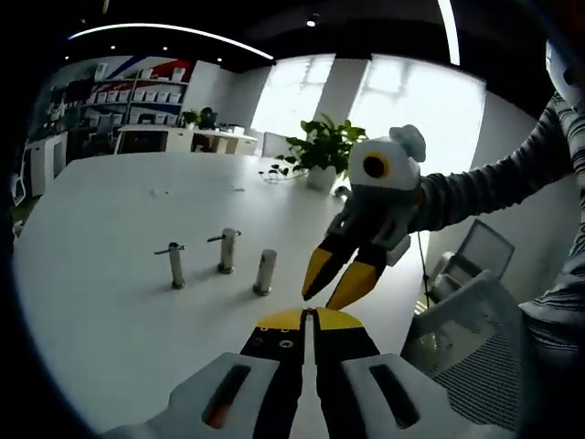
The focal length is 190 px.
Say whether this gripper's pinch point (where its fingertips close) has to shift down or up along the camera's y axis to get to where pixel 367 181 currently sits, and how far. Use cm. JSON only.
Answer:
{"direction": "up", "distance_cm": 10.1}

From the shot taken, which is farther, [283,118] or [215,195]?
[283,118]

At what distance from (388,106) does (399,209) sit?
2751mm

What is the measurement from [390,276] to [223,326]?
13.94 inches

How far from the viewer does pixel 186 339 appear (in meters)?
0.147

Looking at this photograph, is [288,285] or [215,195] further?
[215,195]

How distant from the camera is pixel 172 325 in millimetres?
153

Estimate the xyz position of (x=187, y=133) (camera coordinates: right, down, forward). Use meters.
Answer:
(-1.688, -1.291, 2.203)

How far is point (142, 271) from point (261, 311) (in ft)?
0.590

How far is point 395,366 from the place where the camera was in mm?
50

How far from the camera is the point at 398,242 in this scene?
16.0cm

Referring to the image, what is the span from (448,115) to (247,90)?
4639 mm

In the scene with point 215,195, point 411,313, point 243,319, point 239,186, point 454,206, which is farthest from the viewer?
point 239,186

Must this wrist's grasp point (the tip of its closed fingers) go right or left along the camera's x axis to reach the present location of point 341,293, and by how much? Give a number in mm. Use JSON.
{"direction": "right", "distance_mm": 25}

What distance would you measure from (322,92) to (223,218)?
308.5 cm

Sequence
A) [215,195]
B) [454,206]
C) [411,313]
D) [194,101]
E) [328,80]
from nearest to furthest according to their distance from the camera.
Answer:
1. [454,206]
2. [411,313]
3. [215,195]
4. [328,80]
5. [194,101]

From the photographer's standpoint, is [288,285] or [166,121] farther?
[166,121]

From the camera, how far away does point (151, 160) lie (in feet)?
1.982

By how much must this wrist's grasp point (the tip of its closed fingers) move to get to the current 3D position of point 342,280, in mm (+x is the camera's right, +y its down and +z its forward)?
(27, -13, 35)

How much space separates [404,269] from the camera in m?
0.443

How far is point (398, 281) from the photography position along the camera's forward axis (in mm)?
384

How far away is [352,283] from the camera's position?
146 mm

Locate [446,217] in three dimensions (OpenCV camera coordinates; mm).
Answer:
(213, -10, 235)

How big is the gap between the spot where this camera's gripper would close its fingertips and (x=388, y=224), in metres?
0.114

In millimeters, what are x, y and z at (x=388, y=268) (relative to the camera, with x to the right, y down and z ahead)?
(200, 107, 424)

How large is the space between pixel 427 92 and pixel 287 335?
9.684ft

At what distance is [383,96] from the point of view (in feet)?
7.057
